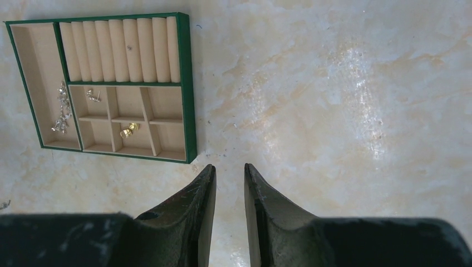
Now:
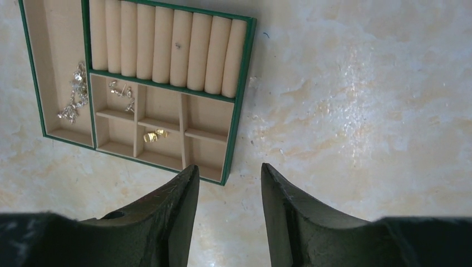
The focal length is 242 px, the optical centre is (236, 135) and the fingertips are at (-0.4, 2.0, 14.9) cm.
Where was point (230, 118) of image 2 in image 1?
[181, 101]
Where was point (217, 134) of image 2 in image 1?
[176, 119]
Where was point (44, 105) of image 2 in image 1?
[39, 120]
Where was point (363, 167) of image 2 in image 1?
[308, 126]
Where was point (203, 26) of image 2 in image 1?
[146, 28]
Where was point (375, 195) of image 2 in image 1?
[326, 152]
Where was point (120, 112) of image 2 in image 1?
[99, 115]
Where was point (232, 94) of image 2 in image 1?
[178, 79]
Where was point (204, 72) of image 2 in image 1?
[154, 65]
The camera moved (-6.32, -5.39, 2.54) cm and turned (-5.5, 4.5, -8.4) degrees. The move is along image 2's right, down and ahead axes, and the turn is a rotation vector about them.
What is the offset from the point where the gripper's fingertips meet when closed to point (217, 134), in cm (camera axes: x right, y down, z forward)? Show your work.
In image 1: (176, 119)
Lens distortion: small
Corrected for the turn = (176, 119) rotated by (5.5, -4.5, 8.4) degrees = (159, 84)
Shift in x = 159 - 217 = -58 px
Pixels from centre = 159 - 236 = -77 px
Depth = (focal length × move right - pixels from centre × move ahead) / shift = (242 × (-6.32) - (-77) × 2.54) / (-58) = (-1529.44 - (-195.58)) / (-58) = -1333.86 / (-58) = 23.0 cm
Right of the camera = (x - centre x) × depth / focal length = (217 - 236) × 23.0 / 242 = -1.8 cm
Down from the camera = (y - centre y) × depth / focal length = (134 - 135) × 23.0 / 242 = -0.1 cm
Offset = (right, down, depth) - fingertips = (-1.8, -0.1, 23.0) - (-0.4, 2.0, 14.9) = (-1.4, -2.1, 8.1) cm
Between the fingers? no
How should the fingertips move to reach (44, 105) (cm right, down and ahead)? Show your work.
In image 1: (39, 120)
Lens distortion: small
Corrected for the turn = (39, 120) rotated by (5.5, -4.5, 8.4) degrees = (8, 62)
Shift in y = 62 - 105 = -43 px
Pixels from centre = 62 - 135 = -73 px
Depth = (focal length × move down - pixels from centre × move ahead) / shift = (242 × (-5.39) - (-73) × 2.54) / (-43) = (-1304.38 - (-185.42)) / (-43) = -1118.96 / (-43) = 26.0 cm
Right of the camera ≈ -21.0 cm
Down from the camera ≈ -3.2 cm
Offset = (right, down, depth) - fingertips = (-21.0, -3.2, 26.0) - (-0.4, 2.0, 14.9) = (-20.6, -5.2, 11.1) cm
Between the fingers? no
